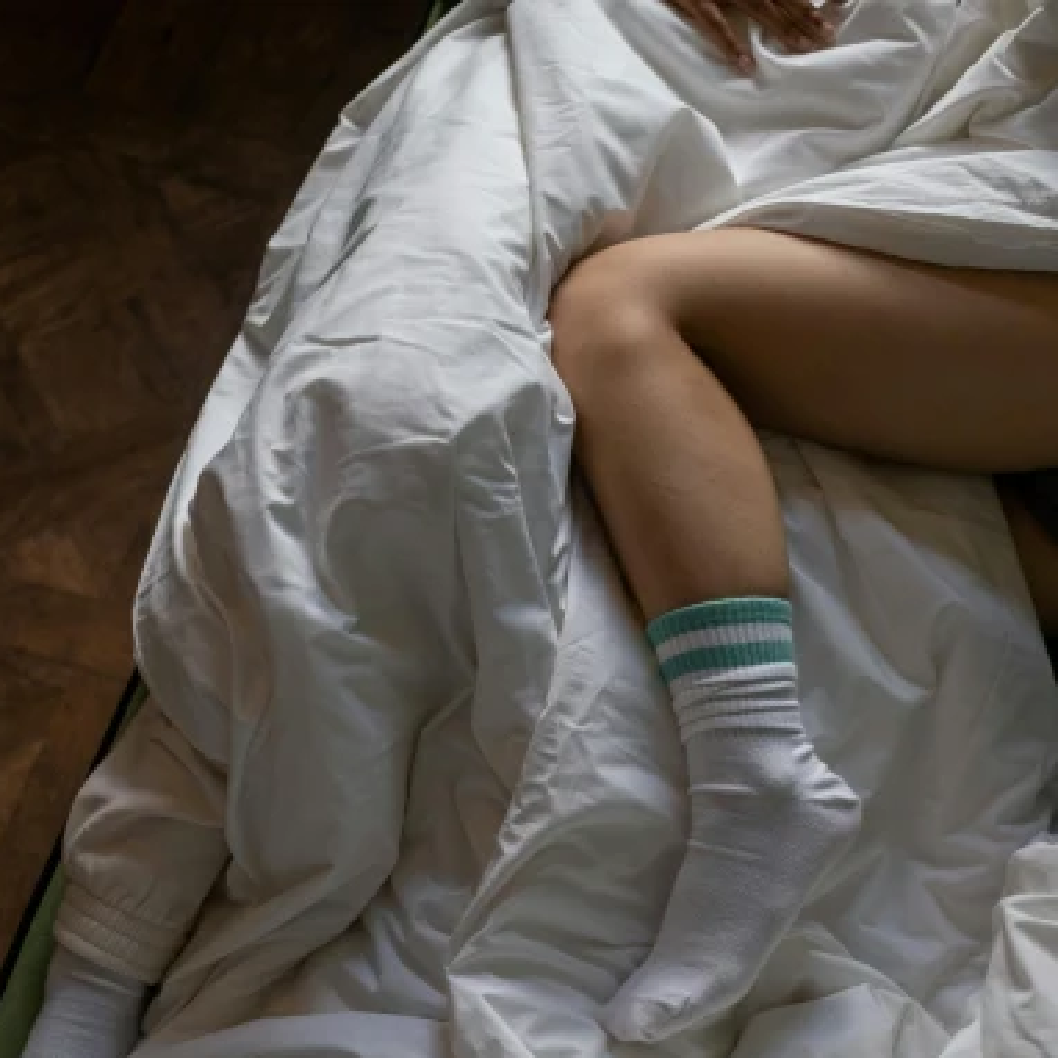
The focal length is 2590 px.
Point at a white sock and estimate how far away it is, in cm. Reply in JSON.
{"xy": [735, 815], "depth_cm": 162.4}
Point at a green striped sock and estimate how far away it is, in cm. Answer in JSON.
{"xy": [724, 638], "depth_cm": 163.6}
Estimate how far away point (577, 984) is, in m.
1.639
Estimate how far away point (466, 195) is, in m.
1.684
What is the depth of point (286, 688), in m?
1.587
